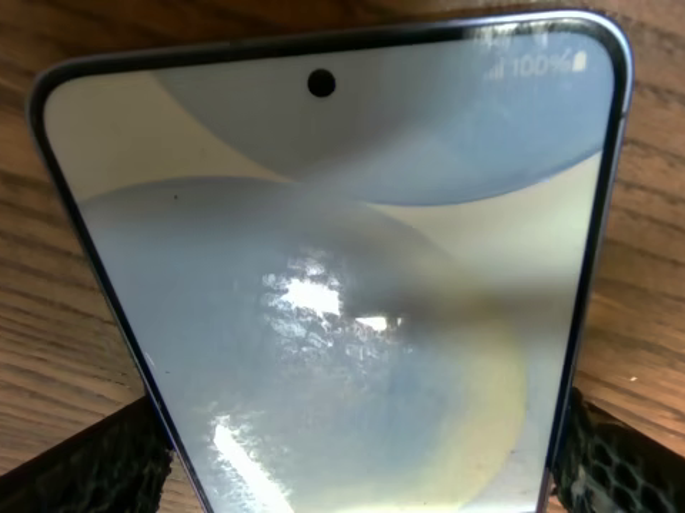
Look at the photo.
Looking through the camera, the surface at (341, 365) is about 0.079 m away.
Looking through the camera, the surface at (113, 235) is about 0.069 m away.
Looking through the camera, the surface at (524, 309) is about 0.073 m away.
Looking through the camera, the surface at (216, 284) is about 0.072 m away.
Looking through the camera, the surface at (548, 257) is about 0.068 m away.
Looking through the camera, the surface at (628, 161) is about 0.068 m away.
